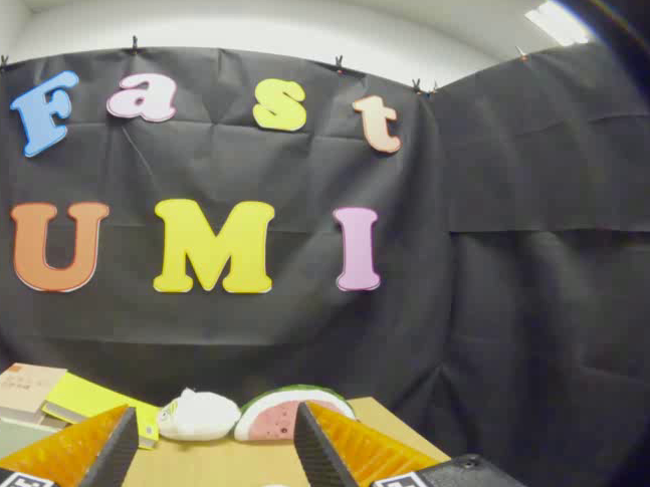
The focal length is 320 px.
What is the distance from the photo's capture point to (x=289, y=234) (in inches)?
36.96

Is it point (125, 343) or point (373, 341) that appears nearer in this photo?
point (125, 343)

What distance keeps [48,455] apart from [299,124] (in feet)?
3.41

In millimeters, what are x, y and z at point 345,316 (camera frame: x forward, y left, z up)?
(1001, -71, -258)

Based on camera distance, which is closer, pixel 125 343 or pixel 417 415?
pixel 125 343

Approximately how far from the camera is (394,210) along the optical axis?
1066mm

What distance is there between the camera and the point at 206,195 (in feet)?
2.79

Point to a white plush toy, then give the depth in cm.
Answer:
[198, 414], 54.5 cm

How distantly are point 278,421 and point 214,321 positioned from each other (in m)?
0.38

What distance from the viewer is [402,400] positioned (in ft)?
3.45

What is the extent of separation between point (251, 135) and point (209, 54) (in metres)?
0.38

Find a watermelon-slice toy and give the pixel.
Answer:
(292,412)

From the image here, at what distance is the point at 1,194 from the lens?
59.9 centimetres

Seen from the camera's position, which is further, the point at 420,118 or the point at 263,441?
the point at 420,118

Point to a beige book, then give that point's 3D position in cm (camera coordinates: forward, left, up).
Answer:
(19, 392), at (35.0, 57.4, -33.3)

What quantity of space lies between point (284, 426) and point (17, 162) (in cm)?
115.6

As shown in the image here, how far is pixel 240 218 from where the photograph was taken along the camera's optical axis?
888 millimetres

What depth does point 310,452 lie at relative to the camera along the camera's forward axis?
0.11 m

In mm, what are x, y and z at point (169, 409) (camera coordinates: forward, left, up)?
(541, 307, -405)

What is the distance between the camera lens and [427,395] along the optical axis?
108.6 centimetres
